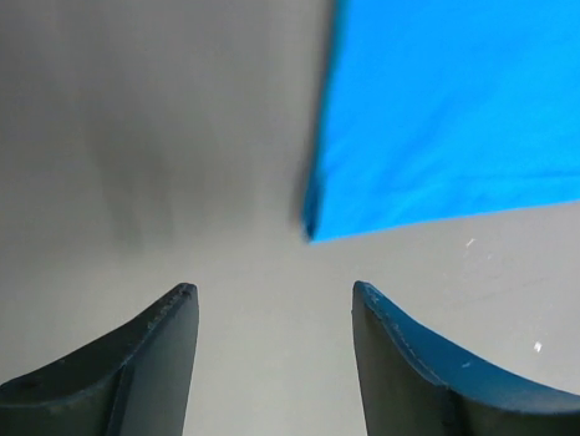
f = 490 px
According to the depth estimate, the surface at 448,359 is 9 centimeters from the camera.
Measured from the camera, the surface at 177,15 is 13 centimeters away.
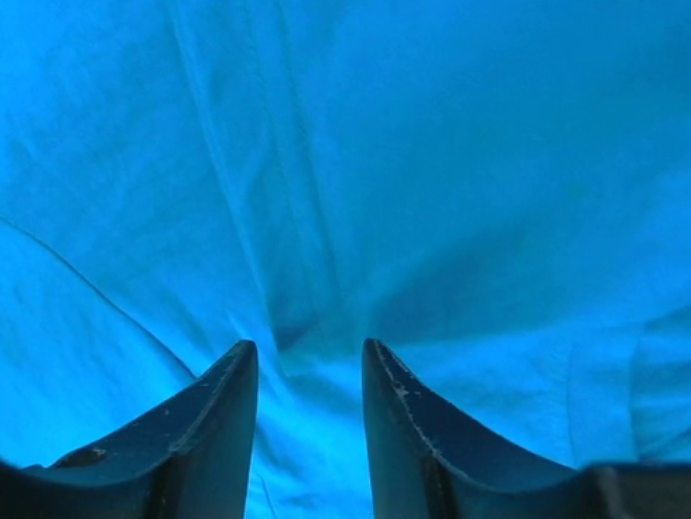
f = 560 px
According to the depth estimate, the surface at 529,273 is 14 centimeters from the camera.
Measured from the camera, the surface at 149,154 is 13 centimeters away.
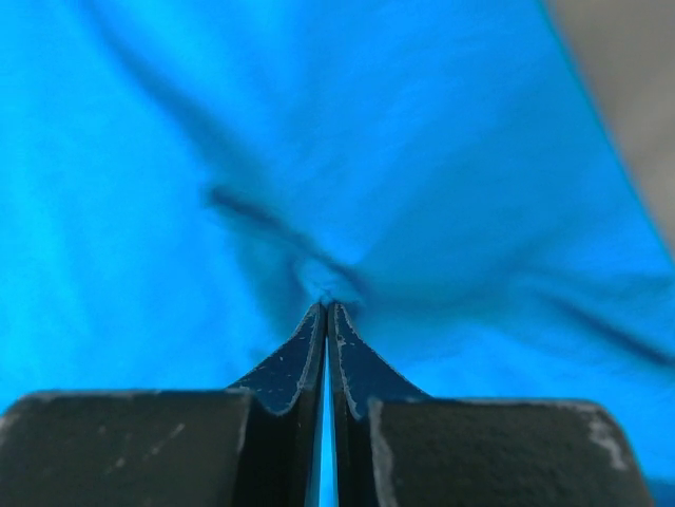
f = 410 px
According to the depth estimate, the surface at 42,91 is 15 centimeters from the camera.
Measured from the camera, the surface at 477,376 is 17 centimeters away.
